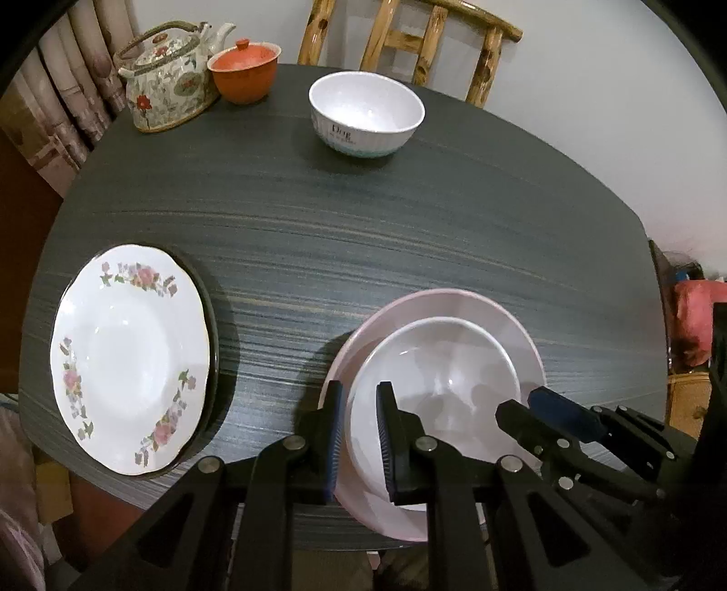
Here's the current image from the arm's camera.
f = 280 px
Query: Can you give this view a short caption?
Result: A robot gripper reaches over a dark table set with bowls, plates and a floral teapot.
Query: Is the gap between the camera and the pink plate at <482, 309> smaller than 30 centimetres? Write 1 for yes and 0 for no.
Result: 1
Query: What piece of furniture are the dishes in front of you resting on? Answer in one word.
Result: Table
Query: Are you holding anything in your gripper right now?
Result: No, my gripper's jaws are open and don't appear to be holding anything.
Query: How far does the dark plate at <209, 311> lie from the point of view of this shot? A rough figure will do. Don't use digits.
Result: Seventeen centimetres.
